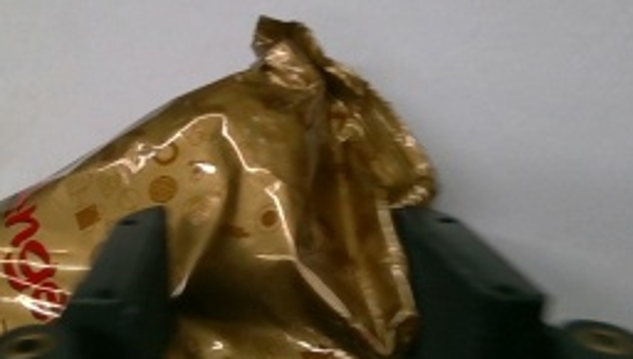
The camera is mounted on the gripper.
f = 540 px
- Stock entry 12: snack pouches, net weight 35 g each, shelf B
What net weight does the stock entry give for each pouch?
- The entry gives a net weight of 35 g for each pouch.
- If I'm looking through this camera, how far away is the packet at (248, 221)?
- 3.5 inches
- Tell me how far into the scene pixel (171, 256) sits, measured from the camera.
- 3.5 inches
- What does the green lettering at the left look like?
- The lettering is red, not green.
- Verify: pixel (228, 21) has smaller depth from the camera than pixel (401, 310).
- no
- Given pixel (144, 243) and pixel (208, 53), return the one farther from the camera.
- pixel (208, 53)
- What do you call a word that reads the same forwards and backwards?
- A word that reads the same both ways is called a palindrome.
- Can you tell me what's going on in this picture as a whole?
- A crinkled, shiny gold packet lies on a plain pale surface, with its top end scrunched up. Part of some red lettering and a pattern of small shapes show on its side. Two blurry dark gripper fingers reach in from the bottom of the view.
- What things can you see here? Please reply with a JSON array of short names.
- ["shiny gold packet", "two dark gripper fingers", "pale plain surface"]
